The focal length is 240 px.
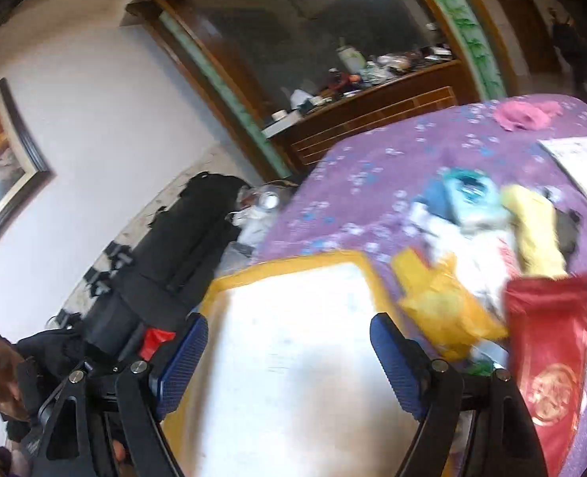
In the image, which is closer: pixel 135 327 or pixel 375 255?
pixel 375 255

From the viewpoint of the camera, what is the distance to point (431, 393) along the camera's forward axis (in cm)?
5.7

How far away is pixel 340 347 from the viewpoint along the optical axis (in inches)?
10.21

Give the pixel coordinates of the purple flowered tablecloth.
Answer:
(370, 169)

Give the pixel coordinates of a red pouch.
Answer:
(548, 347)

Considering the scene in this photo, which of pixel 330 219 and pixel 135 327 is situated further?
pixel 135 327

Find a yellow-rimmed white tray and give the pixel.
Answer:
[303, 359]

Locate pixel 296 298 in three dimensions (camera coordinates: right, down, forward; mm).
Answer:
(5, 89, 352)

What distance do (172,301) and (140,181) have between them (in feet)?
2.662

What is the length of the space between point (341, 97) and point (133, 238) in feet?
4.528

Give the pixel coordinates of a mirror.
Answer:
(330, 62)

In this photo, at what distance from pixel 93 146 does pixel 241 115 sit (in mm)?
976

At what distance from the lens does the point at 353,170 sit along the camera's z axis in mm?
622

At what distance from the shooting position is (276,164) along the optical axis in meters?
1.518

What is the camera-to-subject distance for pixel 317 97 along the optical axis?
121.3 cm

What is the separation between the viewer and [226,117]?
1.360 metres

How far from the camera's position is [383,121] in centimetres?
108.6

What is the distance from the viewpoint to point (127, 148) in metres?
1.221

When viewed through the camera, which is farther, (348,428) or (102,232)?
(102,232)

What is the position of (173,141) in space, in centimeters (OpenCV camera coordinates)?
(-86.4, -71.1, 151.3)

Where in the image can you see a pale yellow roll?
(536, 228)

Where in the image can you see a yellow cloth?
(445, 303)

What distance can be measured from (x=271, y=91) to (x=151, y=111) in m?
0.893
